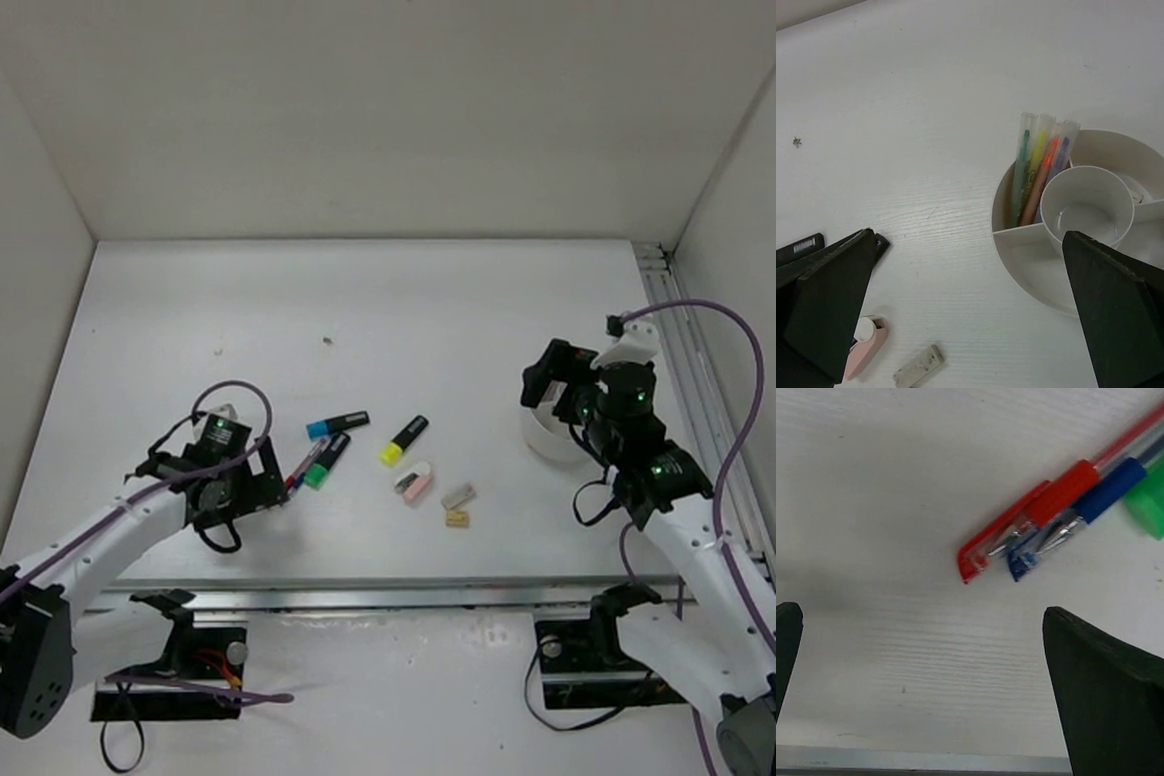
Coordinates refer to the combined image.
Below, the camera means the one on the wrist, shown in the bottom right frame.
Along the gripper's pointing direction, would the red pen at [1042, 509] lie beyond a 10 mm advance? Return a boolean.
true

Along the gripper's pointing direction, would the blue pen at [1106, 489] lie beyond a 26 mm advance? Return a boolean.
true

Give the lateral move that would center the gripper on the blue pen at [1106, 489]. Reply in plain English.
Looks like 71 mm right.

